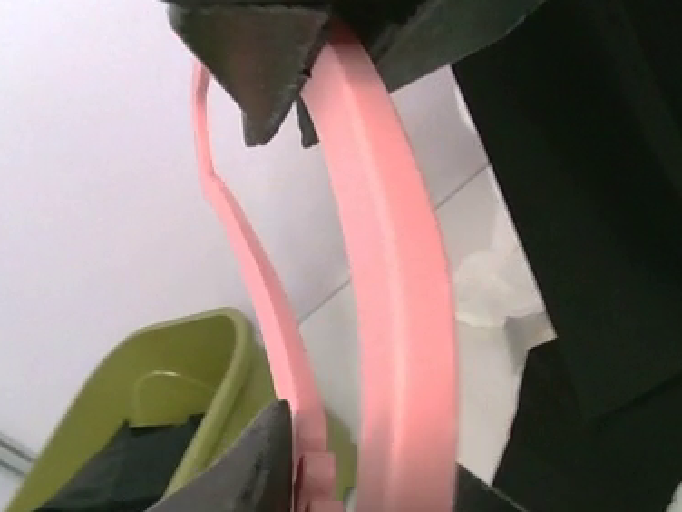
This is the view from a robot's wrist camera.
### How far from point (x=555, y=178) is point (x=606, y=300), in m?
Estimated: 0.069 m.

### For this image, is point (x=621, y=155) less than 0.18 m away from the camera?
No

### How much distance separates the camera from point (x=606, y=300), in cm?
33.9 cm, roughly.

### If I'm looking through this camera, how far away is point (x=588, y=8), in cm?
Roughly 27.6 cm from the viewpoint.

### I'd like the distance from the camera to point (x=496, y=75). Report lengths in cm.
Maybe 29.8 cm.

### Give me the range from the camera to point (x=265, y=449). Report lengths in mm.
Approximately 109 mm.

